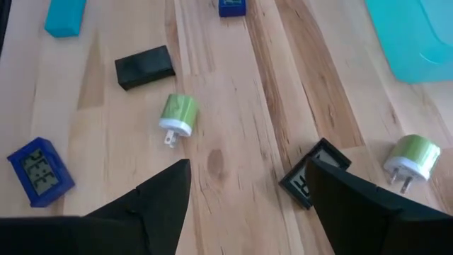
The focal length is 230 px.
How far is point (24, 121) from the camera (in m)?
0.26
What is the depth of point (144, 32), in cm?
29.4
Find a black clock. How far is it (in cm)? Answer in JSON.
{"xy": [298, 183], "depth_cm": 21.1}
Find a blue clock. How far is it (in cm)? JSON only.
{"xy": [39, 172], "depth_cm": 22.4}
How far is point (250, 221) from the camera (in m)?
0.21
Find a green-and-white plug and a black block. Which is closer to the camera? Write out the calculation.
Green-and-white plug: at (177, 112), depth: about 22.2 cm
Black block: at (145, 66), depth: about 25.9 cm
Depths: 22.2 < 25.9
Closer to the camera: green-and-white plug
